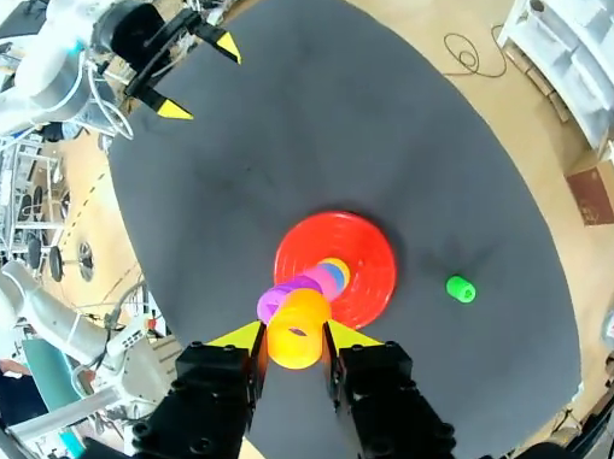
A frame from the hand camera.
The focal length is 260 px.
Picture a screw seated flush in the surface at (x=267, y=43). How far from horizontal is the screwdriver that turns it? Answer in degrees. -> 90°
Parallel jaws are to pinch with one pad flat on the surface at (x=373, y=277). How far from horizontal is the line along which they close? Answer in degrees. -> 88°
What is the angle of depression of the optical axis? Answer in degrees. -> 75°
